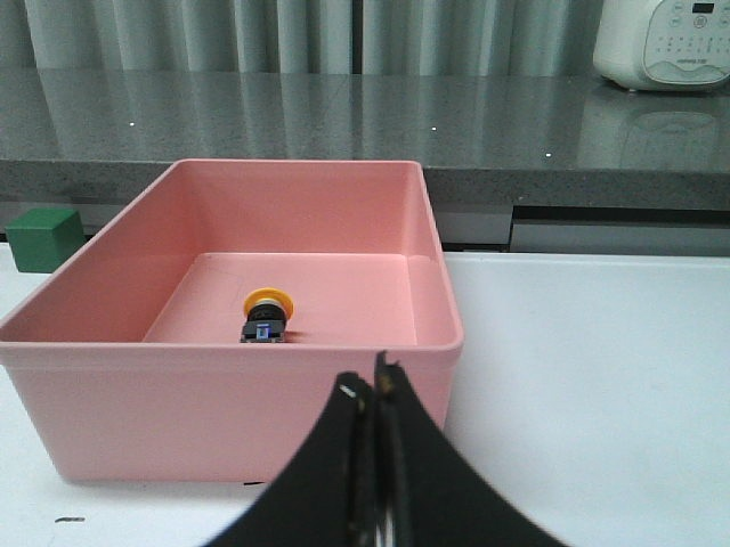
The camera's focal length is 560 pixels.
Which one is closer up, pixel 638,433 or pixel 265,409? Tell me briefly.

That would be pixel 265,409.

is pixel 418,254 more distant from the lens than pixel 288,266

no

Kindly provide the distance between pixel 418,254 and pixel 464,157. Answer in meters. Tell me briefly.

Just about 0.161 m.

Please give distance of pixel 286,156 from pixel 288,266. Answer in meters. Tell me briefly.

0.118 m

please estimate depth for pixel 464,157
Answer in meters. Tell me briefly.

I'd estimate 0.589 m.

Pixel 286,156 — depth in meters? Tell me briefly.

The camera is 0.589 m from pixel 286,156.

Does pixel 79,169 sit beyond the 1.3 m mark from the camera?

no

